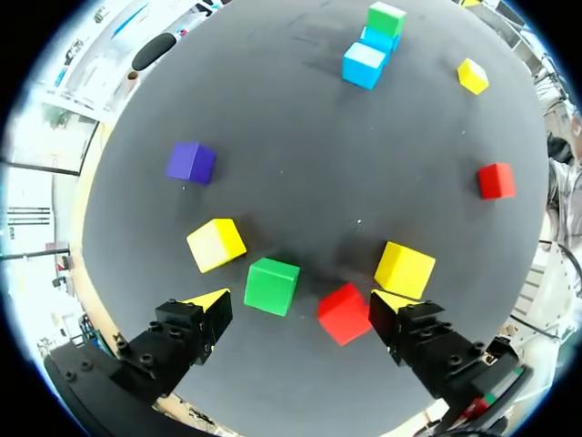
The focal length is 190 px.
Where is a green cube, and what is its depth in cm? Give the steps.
Position in the image: (271, 287)
Edge pixels: (246, 279), (294, 292)
Size in the image = √((294 - 246)² + (292 - 279)²) = 50 px
Physical size ≈ 3.2 cm
Distance = focal length · physical size / size in the image = 190 · 3.2 / 50 = 12.2 cm
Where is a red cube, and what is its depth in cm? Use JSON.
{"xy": [345, 312], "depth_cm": 11.2}
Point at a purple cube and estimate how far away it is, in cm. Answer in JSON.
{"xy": [192, 163], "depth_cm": 12.7}
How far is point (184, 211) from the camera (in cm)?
16.0
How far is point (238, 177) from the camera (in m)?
0.152
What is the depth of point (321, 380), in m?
0.143
